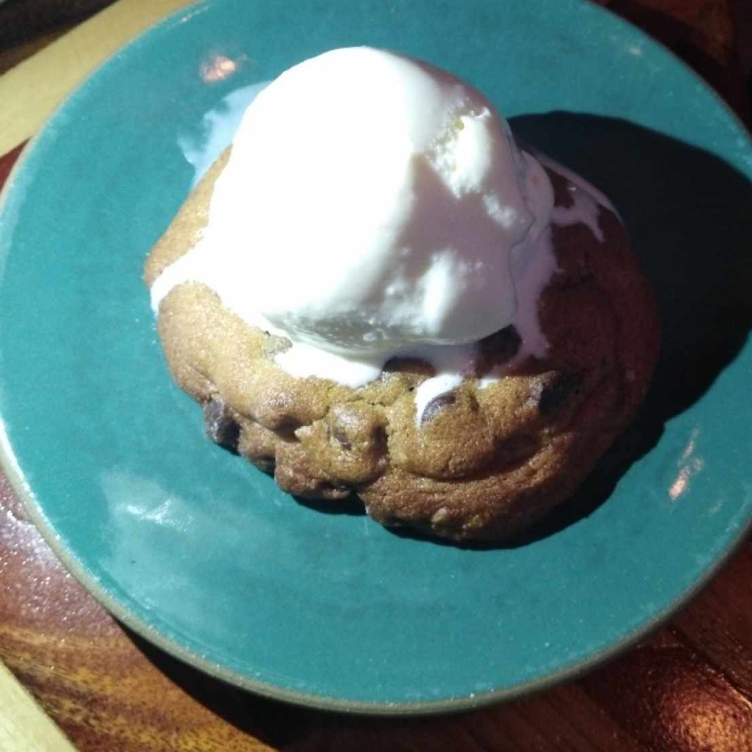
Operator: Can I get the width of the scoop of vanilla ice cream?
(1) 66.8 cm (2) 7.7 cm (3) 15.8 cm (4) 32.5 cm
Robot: (2)
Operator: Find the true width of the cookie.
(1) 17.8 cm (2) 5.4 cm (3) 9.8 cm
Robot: (3)
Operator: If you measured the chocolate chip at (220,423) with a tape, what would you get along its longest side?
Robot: 1.2 cm.
